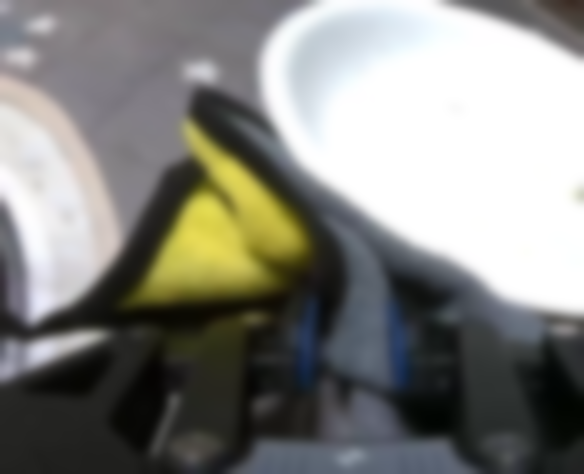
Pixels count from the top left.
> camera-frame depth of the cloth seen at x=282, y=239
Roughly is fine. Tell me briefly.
Roughly 15 centimeters from the viewpoint.
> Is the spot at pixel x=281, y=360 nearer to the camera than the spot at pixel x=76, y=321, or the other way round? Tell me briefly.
Looks like the spot at pixel x=281, y=360.
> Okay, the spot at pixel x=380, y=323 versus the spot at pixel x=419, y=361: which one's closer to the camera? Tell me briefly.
The spot at pixel x=419, y=361, it seems.
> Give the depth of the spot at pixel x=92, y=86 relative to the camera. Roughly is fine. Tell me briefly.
Somewhere near 26 centimeters.
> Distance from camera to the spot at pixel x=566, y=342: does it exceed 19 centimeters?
No
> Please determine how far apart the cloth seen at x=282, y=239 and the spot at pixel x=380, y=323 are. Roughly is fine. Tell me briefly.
About 4 centimeters, straight-line.
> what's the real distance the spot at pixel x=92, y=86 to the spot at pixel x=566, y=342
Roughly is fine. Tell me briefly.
Best guess: 25 centimeters.
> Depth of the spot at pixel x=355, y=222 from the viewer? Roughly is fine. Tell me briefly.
About 15 centimeters from the camera.
